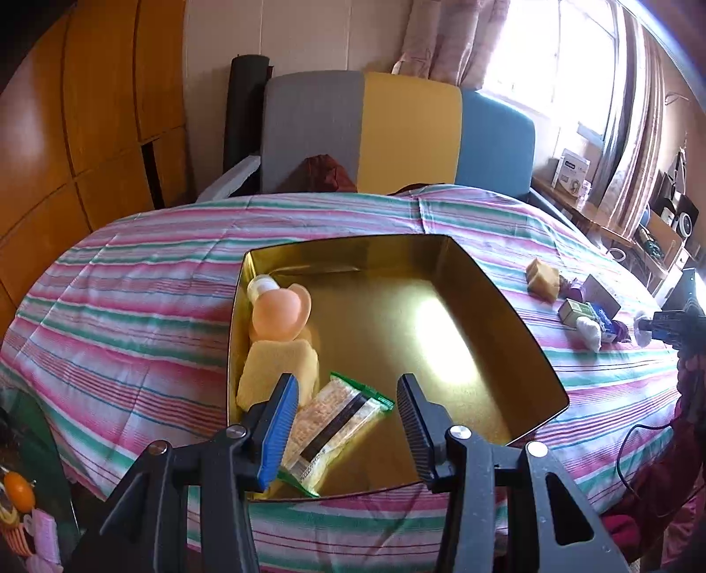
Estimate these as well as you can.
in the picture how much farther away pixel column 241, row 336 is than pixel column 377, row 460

Something like 2 inches.

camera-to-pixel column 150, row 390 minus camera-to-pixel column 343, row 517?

2 inches more distance.

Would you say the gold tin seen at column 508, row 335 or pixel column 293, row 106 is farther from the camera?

Pixel column 293, row 106, it's more distant.

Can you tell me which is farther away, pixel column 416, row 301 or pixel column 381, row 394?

I'd go with pixel column 416, row 301.

